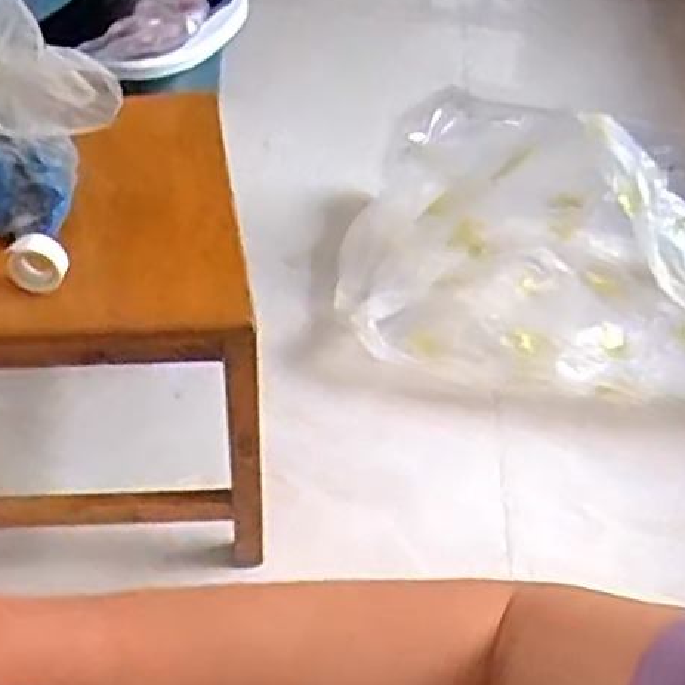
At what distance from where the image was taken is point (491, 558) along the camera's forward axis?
43.85 inches

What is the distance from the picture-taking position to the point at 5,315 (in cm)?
76.0

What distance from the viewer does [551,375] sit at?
124.3cm

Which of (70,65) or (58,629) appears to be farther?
(70,65)

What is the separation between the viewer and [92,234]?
84.1 centimetres

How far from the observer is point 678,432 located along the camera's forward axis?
122.9 cm

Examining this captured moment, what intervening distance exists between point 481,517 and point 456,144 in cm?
72.2

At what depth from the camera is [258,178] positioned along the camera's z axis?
145.8 cm

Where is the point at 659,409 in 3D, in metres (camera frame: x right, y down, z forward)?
(0.397, 0.084, 1.233)

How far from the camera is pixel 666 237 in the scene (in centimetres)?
117.0

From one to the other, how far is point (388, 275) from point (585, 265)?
32.2 centimetres

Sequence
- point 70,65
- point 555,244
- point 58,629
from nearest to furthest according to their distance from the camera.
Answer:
point 58,629 → point 70,65 → point 555,244

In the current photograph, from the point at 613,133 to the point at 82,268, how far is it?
67.0 centimetres

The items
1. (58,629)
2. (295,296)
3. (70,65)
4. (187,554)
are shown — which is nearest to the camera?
(58,629)

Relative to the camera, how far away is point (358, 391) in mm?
1203

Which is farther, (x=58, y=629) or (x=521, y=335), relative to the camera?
(x=521, y=335)

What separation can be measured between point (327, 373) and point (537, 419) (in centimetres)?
26.7

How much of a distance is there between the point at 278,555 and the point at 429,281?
1.409ft

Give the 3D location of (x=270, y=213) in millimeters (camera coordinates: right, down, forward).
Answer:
(-108, -192, 1452)

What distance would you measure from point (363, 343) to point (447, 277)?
180 millimetres

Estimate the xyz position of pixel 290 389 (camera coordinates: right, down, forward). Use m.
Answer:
(-0.061, 0.056, 1.146)

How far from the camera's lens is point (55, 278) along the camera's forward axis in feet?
2.48

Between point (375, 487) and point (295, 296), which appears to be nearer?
point (375, 487)
